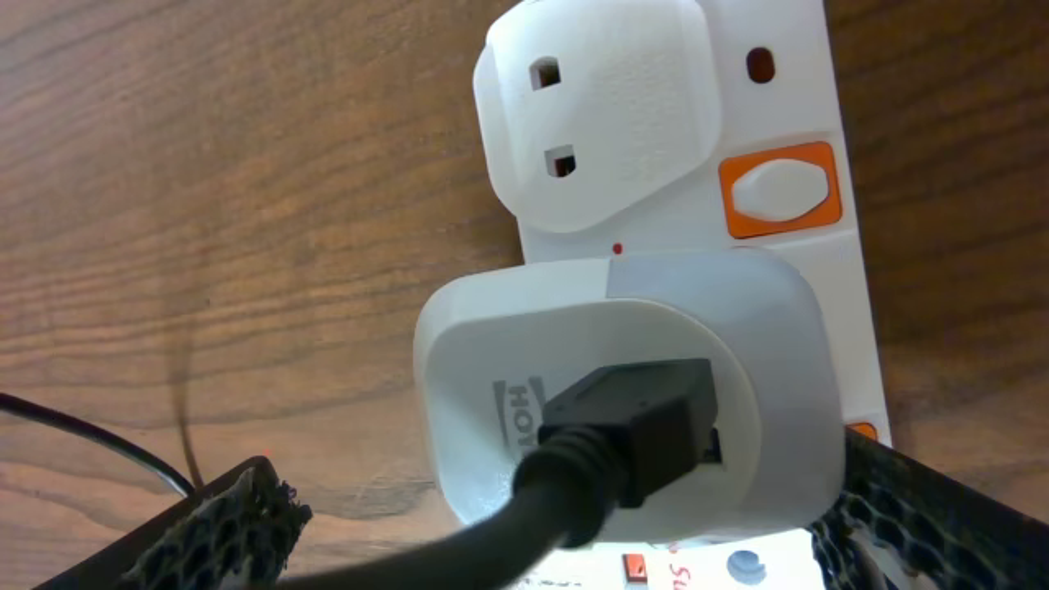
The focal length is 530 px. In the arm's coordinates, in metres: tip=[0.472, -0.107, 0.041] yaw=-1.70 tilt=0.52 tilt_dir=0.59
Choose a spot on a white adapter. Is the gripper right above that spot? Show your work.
White adapter: at (664, 138)
Going straight down, the gripper lands at: (518, 487)
Error right in the image: about 0.022 m
Error up in the image: about 0.063 m
Image right, in the arm's axes = (cos(yaw), sin(yaw)) = (cos(-1.70), sin(-1.70)) = (-0.129, -0.992)
Image up, in the arm's axes = (-sin(yaw), cos(yaw)) = (0.992, -0.129)
Move = error right * image right + error up * image up = 0.022 * (-0.129, -0.992) + 0.063 * (0.992, -0.129) = (0.060, -0.030) m
Goal = tip + move = (0.472, -0.107) + (0.060, -0.030) = (0.532, -0.137) m
Length of the move = sqrt(0.060^2 + (-0.030)^2) = 0.067 m
Lined up (within 0.02 m)? 0.067 >= 0.02, so no
